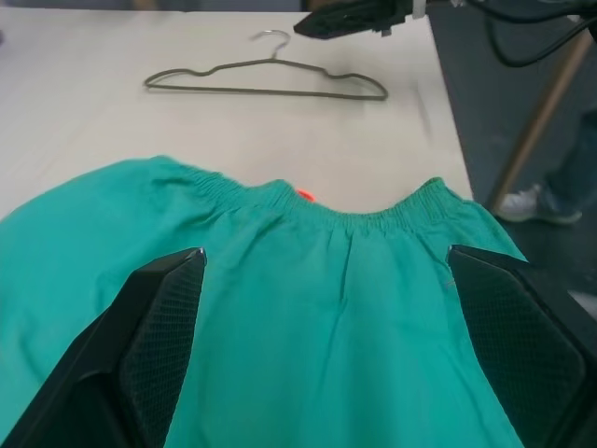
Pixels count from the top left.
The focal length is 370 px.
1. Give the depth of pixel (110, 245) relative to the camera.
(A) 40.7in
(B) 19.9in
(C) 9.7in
C
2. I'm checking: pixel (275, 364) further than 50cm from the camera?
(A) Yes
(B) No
B
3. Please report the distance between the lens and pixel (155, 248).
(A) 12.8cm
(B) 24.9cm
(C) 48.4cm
B
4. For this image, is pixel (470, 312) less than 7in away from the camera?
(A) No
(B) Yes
B
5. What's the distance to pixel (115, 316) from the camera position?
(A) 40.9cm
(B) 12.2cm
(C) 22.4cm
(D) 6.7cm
D
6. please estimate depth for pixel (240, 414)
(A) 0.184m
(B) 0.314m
A
